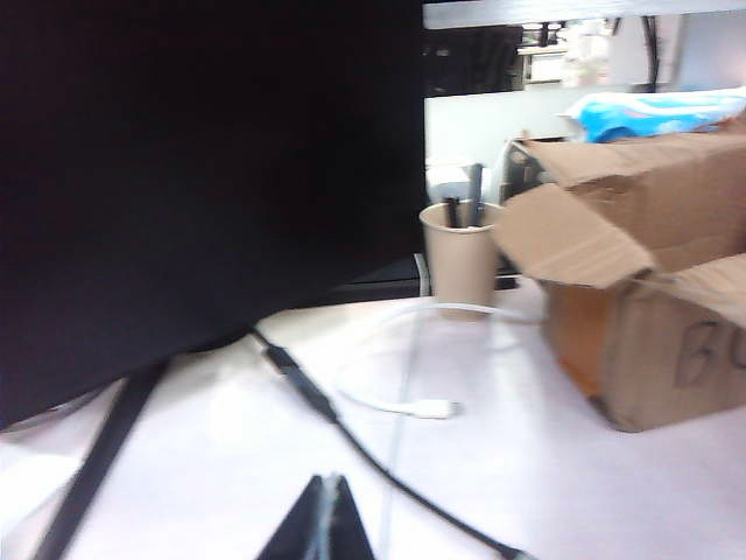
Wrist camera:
Fingertips to the paper box @ column 633, row 244, what's the distance? (in centimeters)

Approx. 23.9 cm.

